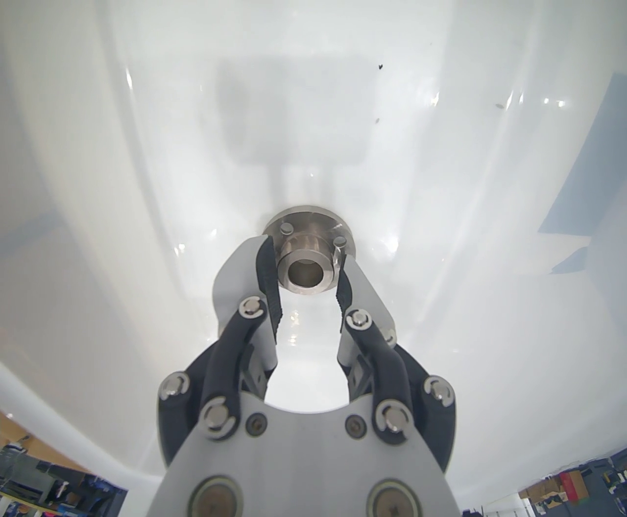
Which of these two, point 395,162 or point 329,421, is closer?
point 329,421

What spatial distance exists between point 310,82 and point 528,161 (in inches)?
4.40

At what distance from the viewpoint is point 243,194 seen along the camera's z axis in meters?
0.124

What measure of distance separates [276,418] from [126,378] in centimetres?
20.4

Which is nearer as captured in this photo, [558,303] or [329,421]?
[329,421]

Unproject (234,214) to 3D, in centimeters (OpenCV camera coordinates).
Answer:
(-4.0, -2.6, 13.0)

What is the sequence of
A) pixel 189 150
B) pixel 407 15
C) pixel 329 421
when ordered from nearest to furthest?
pixel 329 421 < pixel 407 15 < pixel 189 150

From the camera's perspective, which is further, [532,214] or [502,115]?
[532,214]

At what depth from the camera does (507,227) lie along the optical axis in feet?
0.422

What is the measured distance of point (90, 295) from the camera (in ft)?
0.512

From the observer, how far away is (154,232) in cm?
13.8

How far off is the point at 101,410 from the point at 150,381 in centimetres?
6.2

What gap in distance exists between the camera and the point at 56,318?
0.431 ft

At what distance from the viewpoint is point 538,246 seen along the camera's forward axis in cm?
13.5

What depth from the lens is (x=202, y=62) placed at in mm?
92

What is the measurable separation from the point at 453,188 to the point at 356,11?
88 mm

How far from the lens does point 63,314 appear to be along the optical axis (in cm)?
13.7

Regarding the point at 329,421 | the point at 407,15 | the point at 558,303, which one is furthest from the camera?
the point at 558,303

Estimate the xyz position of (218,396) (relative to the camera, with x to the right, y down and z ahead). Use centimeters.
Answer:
(-2.4, 3.7, 6.3)

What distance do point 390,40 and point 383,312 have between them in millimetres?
108

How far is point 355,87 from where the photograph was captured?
0.315 feet

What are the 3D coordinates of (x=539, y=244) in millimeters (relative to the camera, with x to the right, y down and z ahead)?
(141, -10, 134)

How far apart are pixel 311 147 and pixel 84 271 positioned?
16.9cm
